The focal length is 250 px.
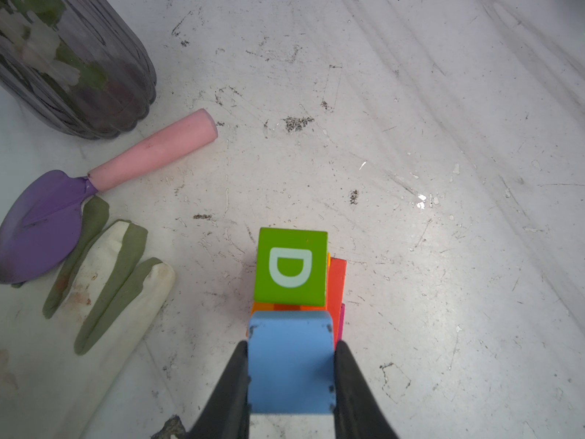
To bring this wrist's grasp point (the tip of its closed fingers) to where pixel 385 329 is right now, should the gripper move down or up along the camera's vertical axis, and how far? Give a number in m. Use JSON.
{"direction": "down", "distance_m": 0.031}

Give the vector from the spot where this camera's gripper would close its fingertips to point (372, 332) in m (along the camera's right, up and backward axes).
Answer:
(0.063, -0.033, -0.099)

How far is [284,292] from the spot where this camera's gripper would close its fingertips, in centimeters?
2.3

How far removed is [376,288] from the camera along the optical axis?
0.658 ft

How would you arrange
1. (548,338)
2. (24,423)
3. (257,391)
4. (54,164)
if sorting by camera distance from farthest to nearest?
(54,164), (548,338), (24,423), (257,391)

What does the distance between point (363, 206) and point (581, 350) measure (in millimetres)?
194

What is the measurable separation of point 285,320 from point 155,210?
17.1cm

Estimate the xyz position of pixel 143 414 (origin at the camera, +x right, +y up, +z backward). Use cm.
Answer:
(-10.8, -13.2, -18.2)

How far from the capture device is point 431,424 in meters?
0.181

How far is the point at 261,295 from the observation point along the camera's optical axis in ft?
0.336

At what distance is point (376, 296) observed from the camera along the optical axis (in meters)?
0.199

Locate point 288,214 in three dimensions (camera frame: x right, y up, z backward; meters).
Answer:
(-0.004, 0.004, -0.213)

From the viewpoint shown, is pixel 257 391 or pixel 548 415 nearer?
pixel 257 391

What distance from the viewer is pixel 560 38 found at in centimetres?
25.3

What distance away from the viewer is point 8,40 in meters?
0.142

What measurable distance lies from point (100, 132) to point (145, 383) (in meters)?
0.192

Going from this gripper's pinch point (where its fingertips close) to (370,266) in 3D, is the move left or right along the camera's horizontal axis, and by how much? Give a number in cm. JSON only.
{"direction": "right", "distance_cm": 6.5}

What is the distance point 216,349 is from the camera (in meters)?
0.191

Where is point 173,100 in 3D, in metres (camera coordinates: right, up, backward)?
(-0.114, 0.107, -0.236)

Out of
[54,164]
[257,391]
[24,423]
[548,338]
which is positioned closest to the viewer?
[257,391]

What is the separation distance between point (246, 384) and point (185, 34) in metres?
0.299

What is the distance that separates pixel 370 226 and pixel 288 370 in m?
0.146

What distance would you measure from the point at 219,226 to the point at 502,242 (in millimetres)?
240

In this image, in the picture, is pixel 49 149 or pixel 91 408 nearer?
pixel 91 408

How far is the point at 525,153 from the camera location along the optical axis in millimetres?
226

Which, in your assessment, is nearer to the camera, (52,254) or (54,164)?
(52,254)

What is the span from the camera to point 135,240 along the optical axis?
19.9cm
